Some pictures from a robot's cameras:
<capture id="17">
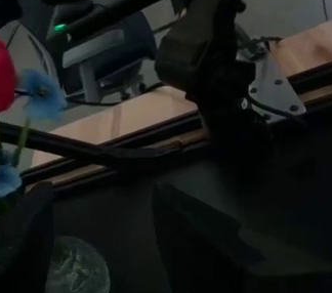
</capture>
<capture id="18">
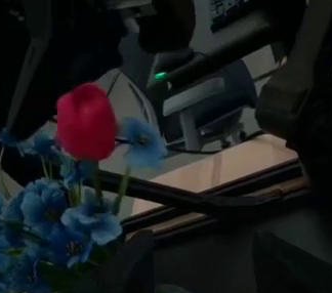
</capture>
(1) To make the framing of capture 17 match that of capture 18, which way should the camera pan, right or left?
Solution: Left
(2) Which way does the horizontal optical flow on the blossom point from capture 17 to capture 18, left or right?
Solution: Right
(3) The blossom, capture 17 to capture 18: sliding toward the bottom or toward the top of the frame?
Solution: Toward the bottom
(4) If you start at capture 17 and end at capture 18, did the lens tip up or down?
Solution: Up
